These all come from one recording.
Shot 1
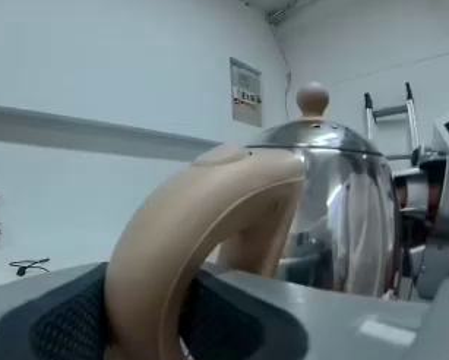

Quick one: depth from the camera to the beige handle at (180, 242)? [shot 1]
~3.4in
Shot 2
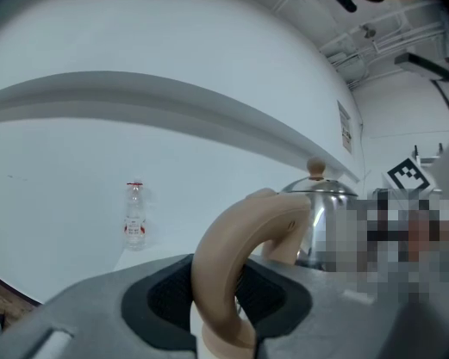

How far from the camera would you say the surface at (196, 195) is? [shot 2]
~23.9in
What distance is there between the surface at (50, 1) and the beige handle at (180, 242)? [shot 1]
~54.4in
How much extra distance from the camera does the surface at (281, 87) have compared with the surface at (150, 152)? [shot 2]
~5.0in
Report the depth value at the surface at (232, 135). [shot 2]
~27.1in
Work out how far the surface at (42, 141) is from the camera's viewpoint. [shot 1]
~33.4in
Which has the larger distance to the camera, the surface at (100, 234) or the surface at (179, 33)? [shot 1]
the surface at (179, 33)
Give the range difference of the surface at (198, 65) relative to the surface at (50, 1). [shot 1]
~28.2in
